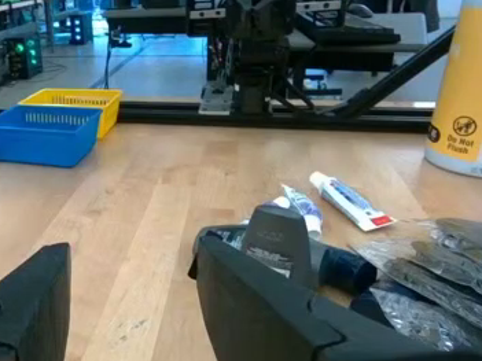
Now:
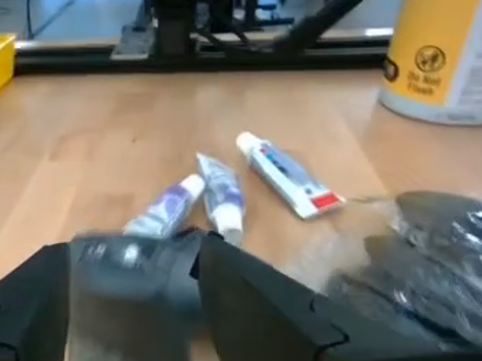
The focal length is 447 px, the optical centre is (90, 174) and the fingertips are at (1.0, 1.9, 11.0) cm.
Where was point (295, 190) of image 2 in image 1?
[358, 212]
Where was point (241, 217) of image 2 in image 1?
[319, 225]
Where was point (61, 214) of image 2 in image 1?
[181, 219]
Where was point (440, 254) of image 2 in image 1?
[467, 252]
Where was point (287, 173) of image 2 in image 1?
[352, 201]
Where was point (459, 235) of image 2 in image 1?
[481, 242]
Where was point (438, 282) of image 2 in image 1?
[464, 266]
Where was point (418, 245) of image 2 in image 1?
[451, 246]
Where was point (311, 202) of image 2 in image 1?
[370, 220]
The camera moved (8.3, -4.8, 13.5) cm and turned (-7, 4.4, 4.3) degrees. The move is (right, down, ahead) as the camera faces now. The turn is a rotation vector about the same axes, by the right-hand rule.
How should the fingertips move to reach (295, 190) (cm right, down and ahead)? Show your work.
Match in image 1: (358, 212)
Lens distortion: small
Without the rotation = (358, 212) rotated by (7, -4.4, -4.3) degrees = (313, 139)
Parallax in y = 139 - 190 = -51 px
Pixels from centre = 139 - 174 = -35 px
Depth = (focal length × move down - pixels from centre × move ahead) / parallax = (447 × (-4.8) - (-35) × 13.5) / (-51) = (-2145.6 - (-472.5)) / (-51) = -1673.1 / (-51) = 32.8 cm
Right of the camera ≈ 15.3 cm
Down from the camera ≈ 1.1 cm
From the fingertips = (right, down, depth) - fingertips = (15.3, 1.1, 32.8) - (1.0, 1.9, 11.0) = (14.3, -0.8, 21.8) cm
Would the fingertips close on that exact spot? no
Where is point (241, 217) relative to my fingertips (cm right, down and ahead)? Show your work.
Match in image 1: (319, 225)
Lens distortion: small
Without the rotation = (319, 225) rotated by (7, -4.4, -4.3) degrees = (277, 154)
Parallax in y = 154 - 217 = -63 px
Pixels from centre = 154 - 174 = -20 px
Depth = (focal length × move down - pixels from centre × move ahead) / parallax = (447 × (-4.8) - (-20) × 13.5) / (-63) = (-2145.6 - (-270)) / (-63) = -1875.6 / (-63) = 29.8 cm
Right of the camera = (x - centre x) × depth / focal length = (241 - 90) × 29.8 / 447 = 10.1 cm
Down from the camera = (y - centre y) × depth / focal length = (217 - 174) × 29.8 / 447 = 2.9 cm
From the fingertips = (right, down, depth) - fingertips = (10.1, 2.9, 29.8) - (1.0, 1.9, 11.0) = (9.1, 1.0, 18.8) cm
Would the fingertips close on that exact spot? no
